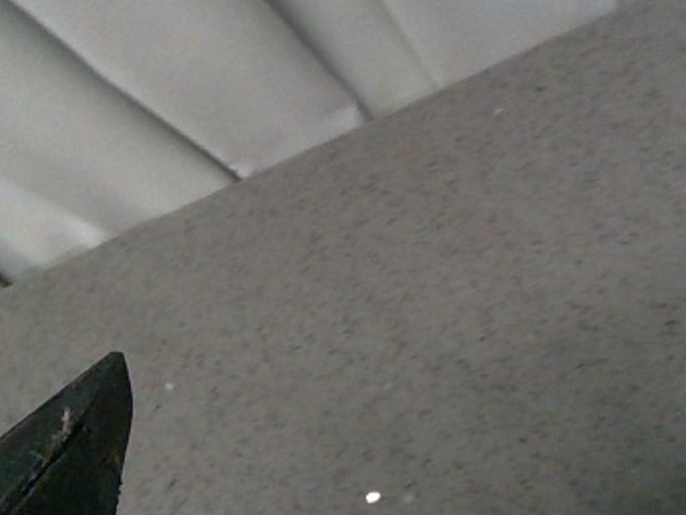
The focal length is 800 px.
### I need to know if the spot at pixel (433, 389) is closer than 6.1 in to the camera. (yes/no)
no

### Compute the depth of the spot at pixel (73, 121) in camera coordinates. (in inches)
I'd say 15.4 in.

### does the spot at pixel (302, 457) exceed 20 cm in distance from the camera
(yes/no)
yes

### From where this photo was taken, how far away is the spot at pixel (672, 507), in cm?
The spot at pixel (672, 507) sits about 28.0 cm away.

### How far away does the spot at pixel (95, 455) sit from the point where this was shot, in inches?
3.6 in from the camera.

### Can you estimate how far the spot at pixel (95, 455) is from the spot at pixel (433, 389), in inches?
Approximately 10.4 in.

